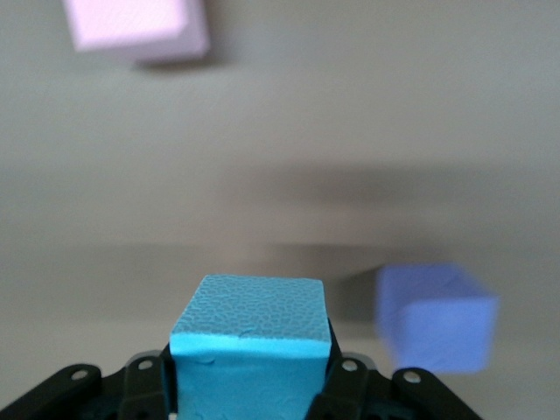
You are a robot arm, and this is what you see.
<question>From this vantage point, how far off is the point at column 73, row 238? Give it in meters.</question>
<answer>0.288 meters or so.</answer>
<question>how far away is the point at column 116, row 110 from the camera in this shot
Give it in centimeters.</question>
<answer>25.9 centimeters or so.</answer>
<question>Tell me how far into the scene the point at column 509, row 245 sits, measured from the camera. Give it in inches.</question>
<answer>The point at column 509, row 245 sits about 11.1 inches away.</answer>
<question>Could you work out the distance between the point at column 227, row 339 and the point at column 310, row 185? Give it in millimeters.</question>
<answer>Somewhere around 171 millimeters.</answer>
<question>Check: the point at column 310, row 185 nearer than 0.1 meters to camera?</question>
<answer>No</answer>
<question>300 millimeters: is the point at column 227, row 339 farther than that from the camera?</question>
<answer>No</answer>
